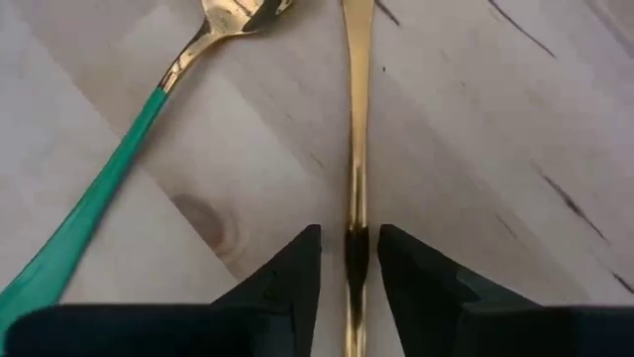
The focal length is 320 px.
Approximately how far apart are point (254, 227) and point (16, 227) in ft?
0.289

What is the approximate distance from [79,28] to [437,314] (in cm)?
14.5

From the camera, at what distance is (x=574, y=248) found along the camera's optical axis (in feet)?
0.334

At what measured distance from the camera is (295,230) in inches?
4.26

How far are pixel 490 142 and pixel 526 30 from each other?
0.038 m

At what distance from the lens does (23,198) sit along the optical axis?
115mm

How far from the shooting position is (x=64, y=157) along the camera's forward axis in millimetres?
114

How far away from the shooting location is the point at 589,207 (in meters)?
0.101

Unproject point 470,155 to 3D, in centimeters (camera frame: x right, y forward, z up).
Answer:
(4.9, 10.4, 0.9)

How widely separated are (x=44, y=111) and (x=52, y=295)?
6.6 cm

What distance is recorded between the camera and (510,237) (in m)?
0.103

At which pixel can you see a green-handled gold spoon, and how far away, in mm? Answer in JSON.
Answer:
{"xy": [100, 199], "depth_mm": 112}

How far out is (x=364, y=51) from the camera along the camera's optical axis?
10.6 centimetres

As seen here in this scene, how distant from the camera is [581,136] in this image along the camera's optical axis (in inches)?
3.99

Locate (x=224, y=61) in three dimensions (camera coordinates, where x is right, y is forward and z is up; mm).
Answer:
(-33, 110, 41)
